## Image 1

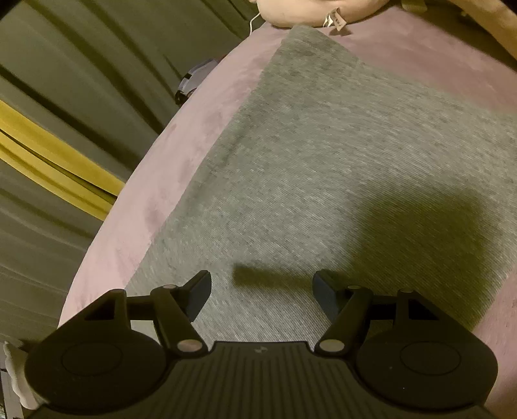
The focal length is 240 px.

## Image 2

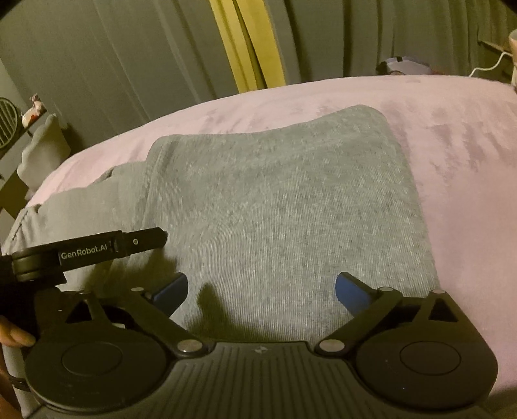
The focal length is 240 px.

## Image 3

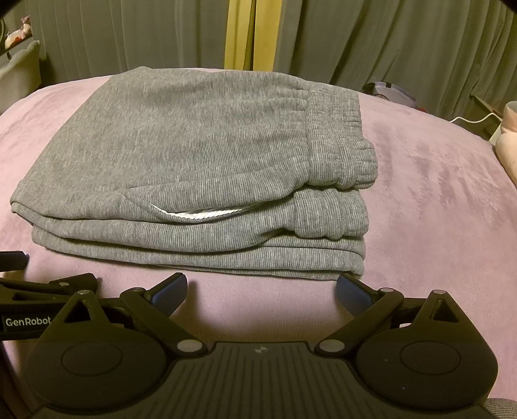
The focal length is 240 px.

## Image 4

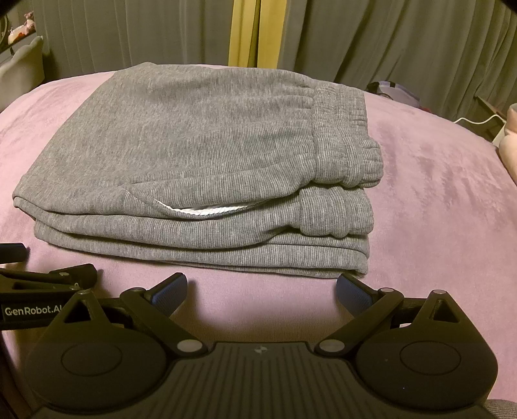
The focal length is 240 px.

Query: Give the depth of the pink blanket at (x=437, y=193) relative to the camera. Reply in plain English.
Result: The estimated depth of the pink blanket at (x=437, y=193) from the camera is 20.3 centimeters.
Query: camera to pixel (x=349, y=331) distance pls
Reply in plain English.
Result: From where the picture was taken, pixel (x=349, y=331) is about 6.4 centimeters away.
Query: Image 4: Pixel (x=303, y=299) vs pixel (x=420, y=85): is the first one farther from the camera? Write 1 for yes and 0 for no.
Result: 0
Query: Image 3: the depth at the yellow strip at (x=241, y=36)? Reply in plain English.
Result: In camera coordinates, the yellow strip at (x=241, y=36) has a depth of 81.6 centimeters.
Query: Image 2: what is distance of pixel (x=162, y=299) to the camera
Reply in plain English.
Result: Along the camera's viewing axis, pixel (x=162, y=299) is 9.2 centimeters out.
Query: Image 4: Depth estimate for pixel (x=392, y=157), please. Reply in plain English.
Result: Pixel (x=392, y=157) sits 23.0 centimeters from the camera.
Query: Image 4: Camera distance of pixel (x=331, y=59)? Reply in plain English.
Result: The range from the camera to pixel (x=331, y=59) is 88.6 centimeters.
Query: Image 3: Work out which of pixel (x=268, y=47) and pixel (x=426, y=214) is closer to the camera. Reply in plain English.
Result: For pixel (x=268, y=47) versus pixel (x=426, y=214), closer to the camera is pixel (x=426, y=214).
